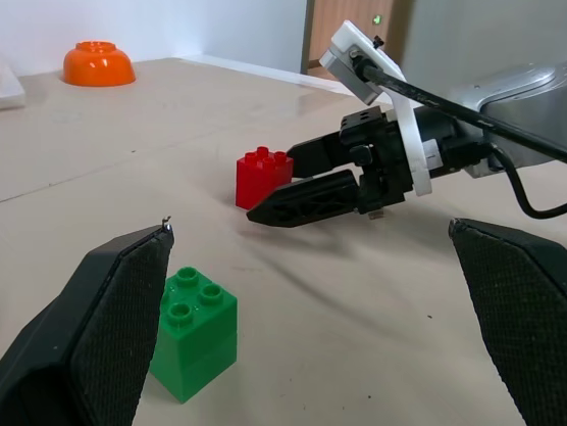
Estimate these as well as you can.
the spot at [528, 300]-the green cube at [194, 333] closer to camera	The spot at [528, 300]
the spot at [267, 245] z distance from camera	26.2 centimetres
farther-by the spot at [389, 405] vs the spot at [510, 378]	8.8 centimetres
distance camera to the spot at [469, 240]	9.6 centimetres
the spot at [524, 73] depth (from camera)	24.0 centimetres
